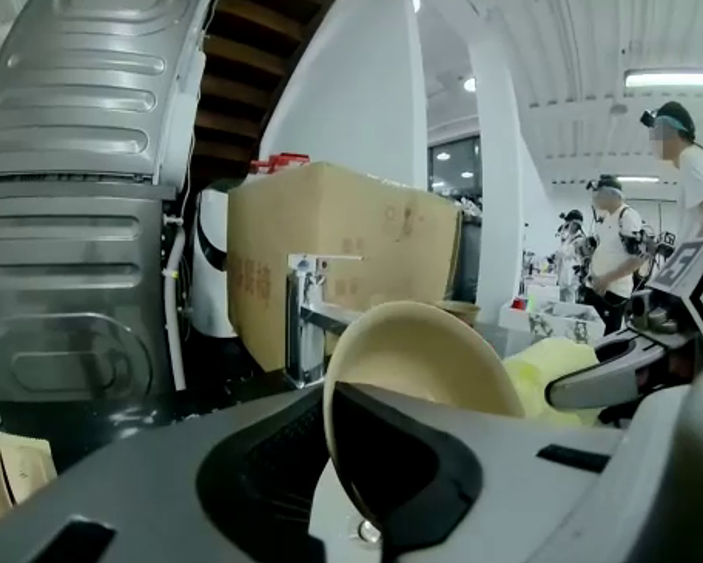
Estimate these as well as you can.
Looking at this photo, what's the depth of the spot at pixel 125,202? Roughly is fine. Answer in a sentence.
The spot at pixel 125,202 is at a depth of 32 cm.
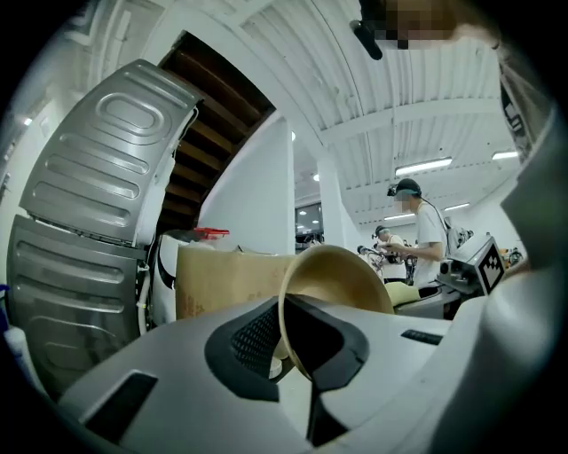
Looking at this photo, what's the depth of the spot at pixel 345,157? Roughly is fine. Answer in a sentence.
The spot at pixel 345,157 is at a depth of 214 cm.
